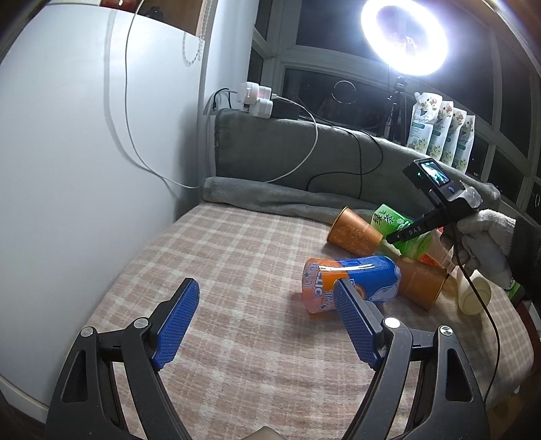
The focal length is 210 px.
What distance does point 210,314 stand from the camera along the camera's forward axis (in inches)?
8.50

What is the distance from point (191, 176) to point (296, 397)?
0.496m

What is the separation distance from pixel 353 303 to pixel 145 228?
38.8 cm

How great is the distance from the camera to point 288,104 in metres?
0.399

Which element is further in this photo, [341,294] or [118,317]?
[118,317]

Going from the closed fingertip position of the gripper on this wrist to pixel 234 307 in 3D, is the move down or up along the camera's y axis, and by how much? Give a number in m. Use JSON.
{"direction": "down", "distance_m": 0.062}

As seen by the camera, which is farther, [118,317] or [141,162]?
[141,162]

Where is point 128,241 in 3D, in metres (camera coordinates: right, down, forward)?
(-0.247, 0.029, 0.313)

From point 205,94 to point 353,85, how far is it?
0.945m

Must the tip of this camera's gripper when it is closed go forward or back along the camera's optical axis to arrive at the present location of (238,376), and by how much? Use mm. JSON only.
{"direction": "forward", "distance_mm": 26}

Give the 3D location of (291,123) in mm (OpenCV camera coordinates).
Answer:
(52, -216, 402)

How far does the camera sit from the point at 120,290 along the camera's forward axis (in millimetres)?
216

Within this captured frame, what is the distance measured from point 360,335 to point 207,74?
1.804 feet

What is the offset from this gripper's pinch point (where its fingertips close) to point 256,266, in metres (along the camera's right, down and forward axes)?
(-0.014, 0.025, 0.166)

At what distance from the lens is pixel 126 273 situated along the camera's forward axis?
24.4 cm

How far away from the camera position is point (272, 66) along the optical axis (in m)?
0.903

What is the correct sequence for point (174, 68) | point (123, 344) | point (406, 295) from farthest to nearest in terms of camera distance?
1. point (174, 68)
2. point (406, 295)
3. point (123, 344)

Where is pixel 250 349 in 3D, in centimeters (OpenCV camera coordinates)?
(-1.6, 12.6, 18.5)

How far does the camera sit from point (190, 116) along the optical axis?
1.339ft

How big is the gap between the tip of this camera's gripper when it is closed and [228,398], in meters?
0.123

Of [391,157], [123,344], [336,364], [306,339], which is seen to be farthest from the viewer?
[391,157]

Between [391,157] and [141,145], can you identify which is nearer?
[141,145]

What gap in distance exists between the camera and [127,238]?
0.310 m

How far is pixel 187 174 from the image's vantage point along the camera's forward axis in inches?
18.54

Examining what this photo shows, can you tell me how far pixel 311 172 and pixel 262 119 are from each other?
157mm

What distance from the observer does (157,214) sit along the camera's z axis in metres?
0.388

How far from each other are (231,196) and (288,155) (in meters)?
0.152
